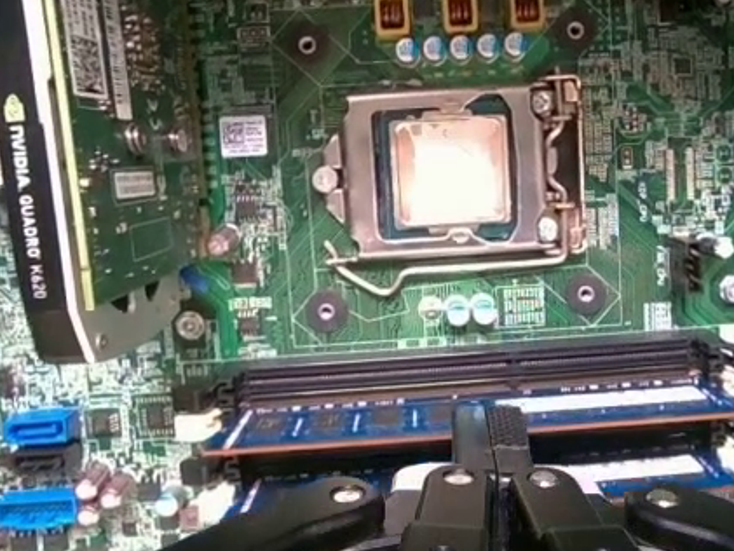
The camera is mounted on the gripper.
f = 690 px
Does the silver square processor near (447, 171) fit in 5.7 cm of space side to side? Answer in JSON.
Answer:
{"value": true}
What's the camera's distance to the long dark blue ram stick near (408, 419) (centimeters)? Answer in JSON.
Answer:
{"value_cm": 18.3}
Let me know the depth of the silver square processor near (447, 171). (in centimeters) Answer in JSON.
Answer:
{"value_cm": 19.1}
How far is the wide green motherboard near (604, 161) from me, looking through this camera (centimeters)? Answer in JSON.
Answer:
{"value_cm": 19.7}
